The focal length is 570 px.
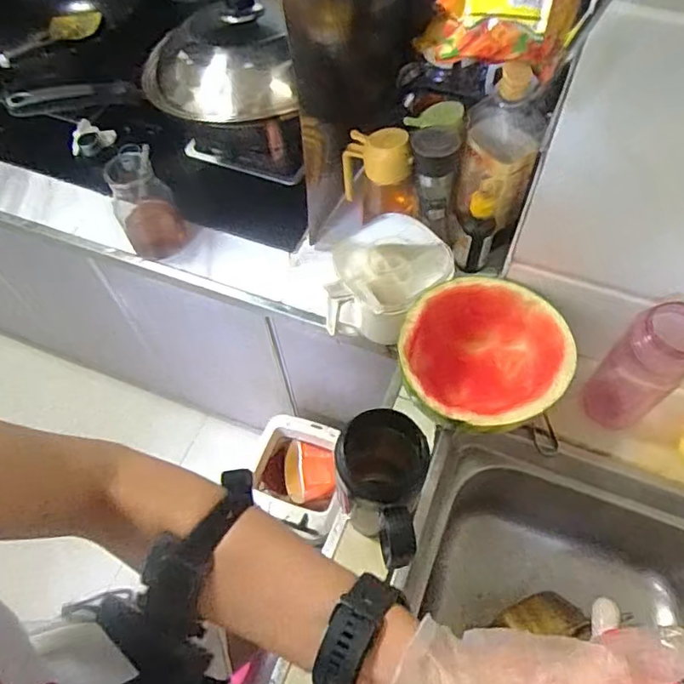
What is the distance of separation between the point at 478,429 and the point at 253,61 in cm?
59.3

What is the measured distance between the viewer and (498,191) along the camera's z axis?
2.500ft

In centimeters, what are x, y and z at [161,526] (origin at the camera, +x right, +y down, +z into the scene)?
(-10.3, 10.5, 32.3)

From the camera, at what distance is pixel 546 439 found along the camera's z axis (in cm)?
70.8

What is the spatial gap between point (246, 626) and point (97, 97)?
31.43 inches

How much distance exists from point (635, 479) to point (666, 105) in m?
0.423

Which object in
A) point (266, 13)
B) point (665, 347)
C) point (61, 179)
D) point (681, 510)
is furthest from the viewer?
point (61, 179)

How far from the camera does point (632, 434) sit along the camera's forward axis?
2.358ft

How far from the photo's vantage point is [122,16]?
107.6 centimetres

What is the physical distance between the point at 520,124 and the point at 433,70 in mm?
196

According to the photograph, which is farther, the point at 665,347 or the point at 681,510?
the point at 681,510

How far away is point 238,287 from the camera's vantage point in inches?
34.11

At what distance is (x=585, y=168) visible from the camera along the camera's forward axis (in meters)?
0.555

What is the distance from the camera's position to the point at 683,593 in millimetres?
716

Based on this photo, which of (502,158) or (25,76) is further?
(25,76)

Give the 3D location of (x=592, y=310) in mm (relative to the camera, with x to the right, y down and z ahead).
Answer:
(297, -38, 675)

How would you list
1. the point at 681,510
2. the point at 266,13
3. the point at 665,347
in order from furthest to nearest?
1. the point at 266,13
2. the point at 681,510
3. the point at 665,347

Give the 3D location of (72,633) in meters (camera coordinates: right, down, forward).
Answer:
(-0.228, 0.247, 0.482)

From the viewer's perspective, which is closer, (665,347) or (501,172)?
(665,347)

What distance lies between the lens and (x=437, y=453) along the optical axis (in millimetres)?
701

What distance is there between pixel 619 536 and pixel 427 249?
0.470 m

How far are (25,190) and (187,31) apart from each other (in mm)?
413

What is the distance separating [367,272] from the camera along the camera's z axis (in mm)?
765
